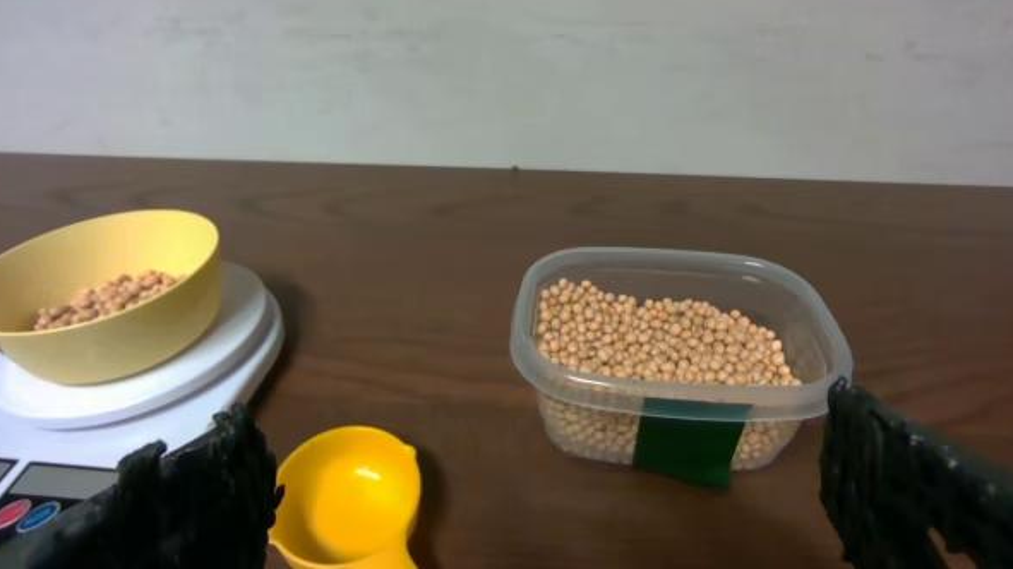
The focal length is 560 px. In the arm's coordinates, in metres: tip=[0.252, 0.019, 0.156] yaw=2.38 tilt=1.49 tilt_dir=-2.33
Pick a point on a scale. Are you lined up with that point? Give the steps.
Scale: at (65, 431)
Spot straight below the gripper: below the picture
Error right in the picture ≈ -0.235 m
Error up in the picture ≈ 0.131 m
Picture right, in the arm's axes = (cos(yaw), sin(yaw)) = (cos(2.38), sin(2.38)) = (-0.724, 0.690)
Picture up, in the arm's axes = (-sin(yaw), cos(yaw)) = (-0.690, -0.724)
Move = error right × picture right + error up × picture up = -0.235 × (-0.724, 0.690) + 0.131 × (-0.690, -0.724) = (0.080, -0.257) m
Target = tip + move = (0.252, 0.019) + (0.080, -0.257) = (0.332, -0.238) m
Length of the move = √(0.080² + (-0.257)²) = 0.269 m
Lined up (within 0.02 m)? 0.269 ≥ 0.02, so no
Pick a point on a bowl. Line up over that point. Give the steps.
Bowl: at (165, 240)
Spot straight below the gripper: below the picture
Error right in the picture ≈ -0.228 m
Error up in the picture ≈ 0.236 m
Picture right, in the arm's axes = (cos(yaw), sin(yaw)) = (cos(2.38), sin(2.38)) = (-0.724, 0.690)
Picture up, in the arm's axes = (-sin(yaw), cos(yaw)) = (-0.690, -0.724)
Move = error right × picture right + error up × picture up = -0.228 × (-0.724, 0.690) + 0.236 × (-0.690, -0.724) = (0.002, -0.328) m
Target = tip + move = (0.252, 0.019) + (0.002, -0.328) = (0.254, -0.309) m
Length of the move = √(0.002² + (-0.328)²) = 0.328 m
Lined up before the move (within 0.02 m)? 0.328 ≥ 0.02, so no
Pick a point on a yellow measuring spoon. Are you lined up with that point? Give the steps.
Yellow measuring spoon: at (348, 475)
Spot straight below the gripper: below the picture
Error right in the picture ≈ -0.084 m
Error up in the picture ≈ 0.108 m
Picture right, in the arm's axes = (cos(yaw), sin(yaw)) = (cos(2.38), sin(2.38)) = (-0.724, 0.690)
Picture up, in the arm's axes = (-sin(yaw), cos(yaw)) = (-0.690, -0.724)
Move = error right × picture right + error up × picture up = -0.084 × (-0.724, 0.690) + 0.108 × (-0.690, -0.724) = (-0.014, -0.136) m
Target = tip + move = (0.252, 0.019) + (-0.014, -0.136) = (0.238, -0.117) m
Length of the move = √((-0.014)² + (-0.136)²) = 0.137 m
Lined up (within 0.02 m)? 0.137 ≥ 0.02, so no
